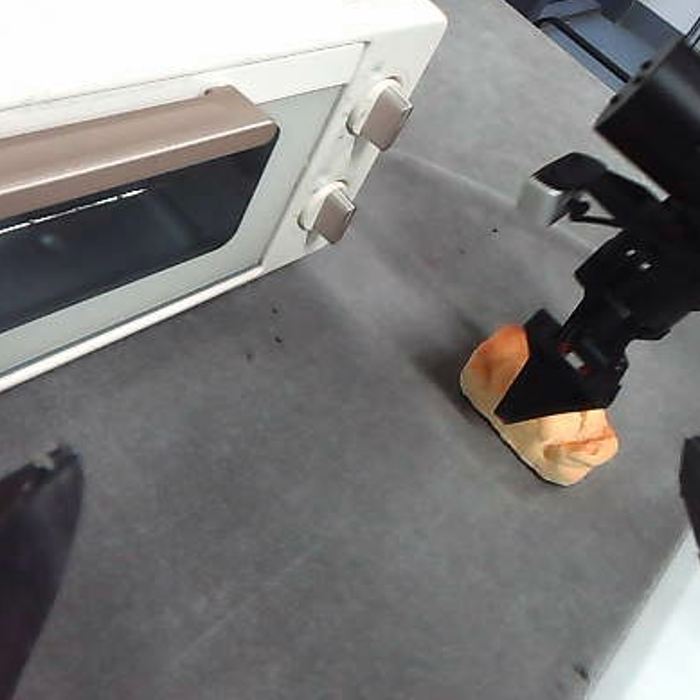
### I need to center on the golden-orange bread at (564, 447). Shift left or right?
Relative to the gripper, the golden-orange bread at (564, 447) is on the right.

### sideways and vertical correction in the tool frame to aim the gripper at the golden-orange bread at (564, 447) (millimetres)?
The alignment correction needed for the golden-orange bread at (564, 447) in the end effector's frame is 107 mm right and 202 mm down.

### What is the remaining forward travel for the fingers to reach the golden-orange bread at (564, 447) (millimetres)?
The forward offset of the golden-orange bread at (564, 447) from the gripper's fingertips along the gripper's axis is 319 mm.

